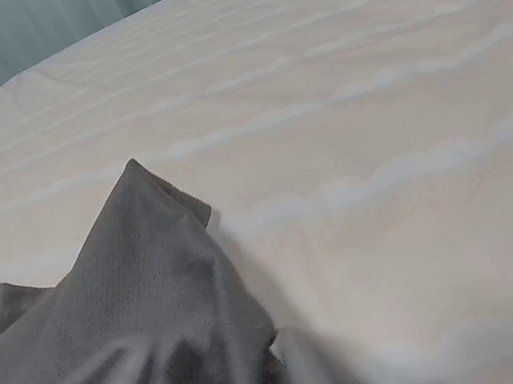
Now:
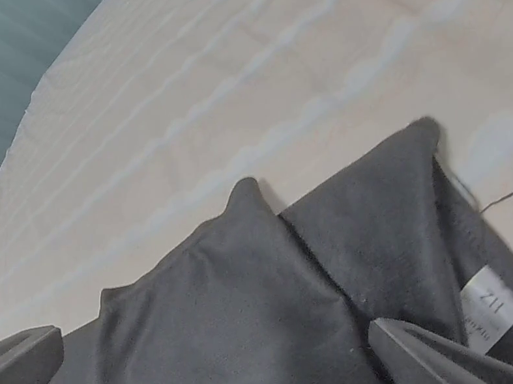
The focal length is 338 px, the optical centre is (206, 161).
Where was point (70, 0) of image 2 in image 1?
[82, 9]
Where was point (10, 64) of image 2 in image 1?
out of view
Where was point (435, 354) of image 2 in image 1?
on the gripper
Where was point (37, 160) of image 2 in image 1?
out of view
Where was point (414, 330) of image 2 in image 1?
on the gripper
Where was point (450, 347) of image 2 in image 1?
on the gripper
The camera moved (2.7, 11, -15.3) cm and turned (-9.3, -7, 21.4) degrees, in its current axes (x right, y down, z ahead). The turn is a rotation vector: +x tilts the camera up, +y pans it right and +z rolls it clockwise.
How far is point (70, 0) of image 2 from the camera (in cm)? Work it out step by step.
Match in image 1: (82, 9)
Lens distortion: too large to triangulate
Estimated depth ≈ 136.9 cm
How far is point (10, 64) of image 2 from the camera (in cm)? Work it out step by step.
Match in image 1: out of view, so can't triangulate
Estimated depth ≈ 160.2 cm
